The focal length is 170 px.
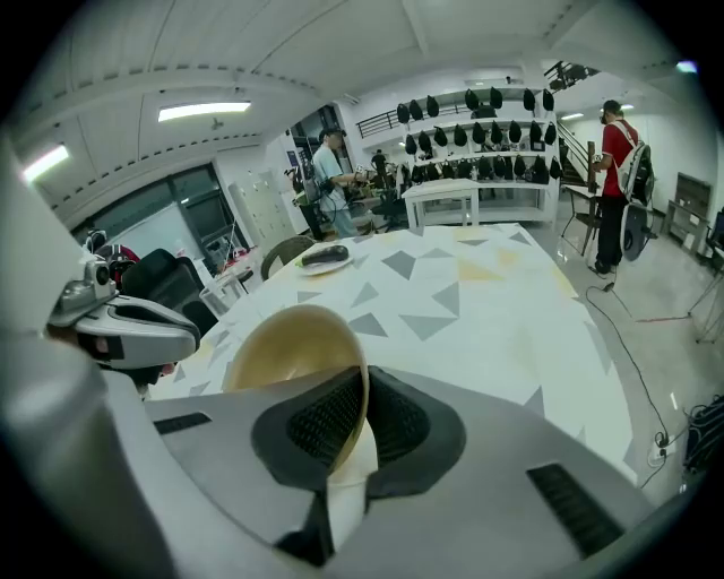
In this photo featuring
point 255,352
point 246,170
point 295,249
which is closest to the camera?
point 255,352

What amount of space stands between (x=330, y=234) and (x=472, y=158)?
9.039 ft

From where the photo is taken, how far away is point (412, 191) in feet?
4.192

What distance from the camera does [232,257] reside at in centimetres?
307.3

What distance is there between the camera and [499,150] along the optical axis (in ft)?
4.574

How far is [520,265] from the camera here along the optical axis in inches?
9.64

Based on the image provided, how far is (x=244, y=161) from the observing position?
2800 mm

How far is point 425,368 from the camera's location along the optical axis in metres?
0.167

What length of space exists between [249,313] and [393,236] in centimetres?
42.9

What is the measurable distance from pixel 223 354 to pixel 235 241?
155.07 inches

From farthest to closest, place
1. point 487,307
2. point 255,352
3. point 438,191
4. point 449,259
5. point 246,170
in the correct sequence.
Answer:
point 246,170, point 438,191, point 449,259, point 487,307, point 255,352

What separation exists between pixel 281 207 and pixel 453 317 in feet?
13.379

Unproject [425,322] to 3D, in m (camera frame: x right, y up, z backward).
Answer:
(0.083, -0.053, -0.218)

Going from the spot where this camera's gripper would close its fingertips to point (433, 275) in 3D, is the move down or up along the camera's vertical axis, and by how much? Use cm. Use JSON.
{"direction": "up", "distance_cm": 6.8}

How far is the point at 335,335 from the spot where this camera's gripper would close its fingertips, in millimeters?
27

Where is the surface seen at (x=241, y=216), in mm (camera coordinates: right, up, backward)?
(-2512, 1373, -2954)

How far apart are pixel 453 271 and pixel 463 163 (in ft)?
7.339

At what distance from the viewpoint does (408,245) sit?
0.431 m

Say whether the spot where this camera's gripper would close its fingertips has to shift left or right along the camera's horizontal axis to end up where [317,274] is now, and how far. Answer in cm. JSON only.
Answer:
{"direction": "left", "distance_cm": 11.4}

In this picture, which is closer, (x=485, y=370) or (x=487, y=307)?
(x=485, y=370)

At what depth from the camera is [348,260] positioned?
0.431 metres

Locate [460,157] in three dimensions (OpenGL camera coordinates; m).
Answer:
(1.161, 1.507, -1.619)

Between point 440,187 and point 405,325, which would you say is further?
point 440,187

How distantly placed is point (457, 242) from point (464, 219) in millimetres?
1772

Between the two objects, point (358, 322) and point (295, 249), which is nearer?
point (358, 322)

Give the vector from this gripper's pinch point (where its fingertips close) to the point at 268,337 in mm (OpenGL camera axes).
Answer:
(-76, 6, -28)

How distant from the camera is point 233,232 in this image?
3053mm
